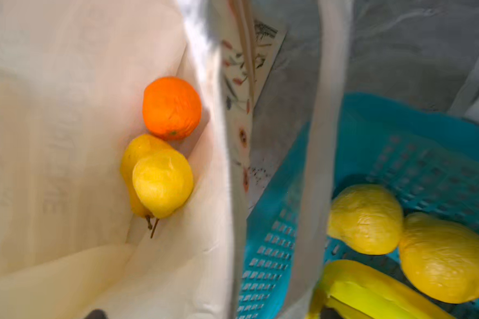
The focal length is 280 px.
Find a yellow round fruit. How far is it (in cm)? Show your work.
Pixel: (449, 263)
Opposite edges: (435, 298), (458, 224)
Apparent span = √((458 − 435)² + (298 − 224)²) = 77 px
Physical span ≈ 5.3 cm
Depth = focal length × physical span ÷ apparent span = 280 × 5.3 ÷ 77 = 19.3 cm
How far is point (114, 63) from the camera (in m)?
0.303
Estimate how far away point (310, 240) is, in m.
0.143
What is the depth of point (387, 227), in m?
0.211
